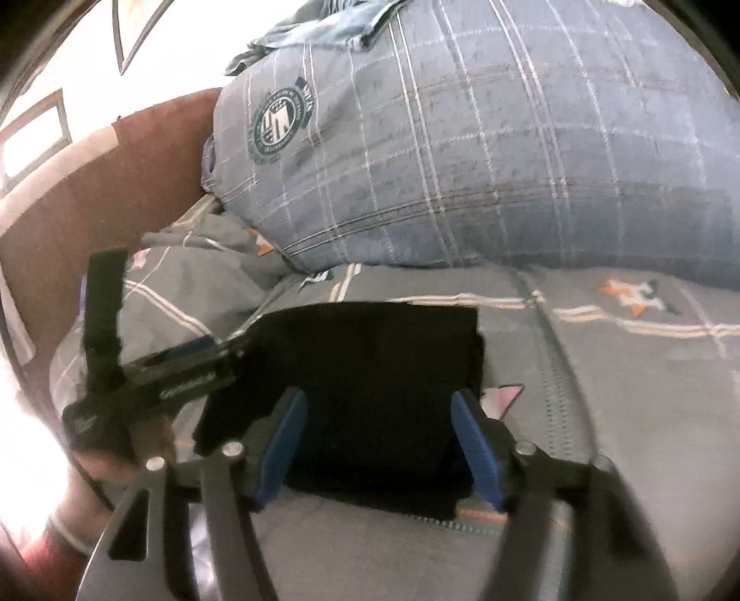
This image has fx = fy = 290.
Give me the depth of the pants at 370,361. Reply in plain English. 17.2 cm.
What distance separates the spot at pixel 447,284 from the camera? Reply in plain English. 31.8 cm or so.
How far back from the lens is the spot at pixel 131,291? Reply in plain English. Its depth is about 32.8 cm.
